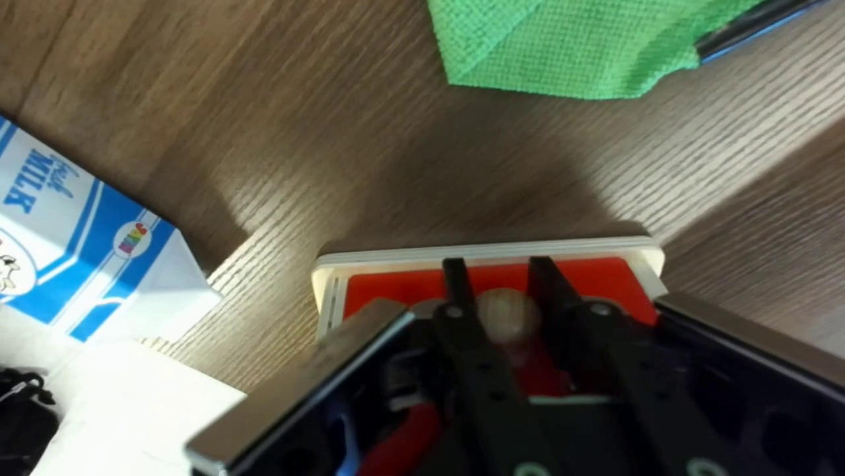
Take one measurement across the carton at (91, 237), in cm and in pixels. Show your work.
Actual size ≈ 5.4 cm
Opposite edges: (38, 321), (120, 192)
Size in pixels = sqrt((120 - 38)^2 + (321 - 192)^2) = 153 px
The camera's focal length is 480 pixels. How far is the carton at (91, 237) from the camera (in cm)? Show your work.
Distance = focal length * actual size / size in pixels = 480 * 5.4 / 153 = 16.9 cm
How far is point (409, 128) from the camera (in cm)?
18.2
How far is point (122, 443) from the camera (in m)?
1.523
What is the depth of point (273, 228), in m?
0.208
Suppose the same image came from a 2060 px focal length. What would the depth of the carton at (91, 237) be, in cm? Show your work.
Distance = focal length * actual size / size in pixels = 2060 * 5.4 / 153 = 72.7 cm
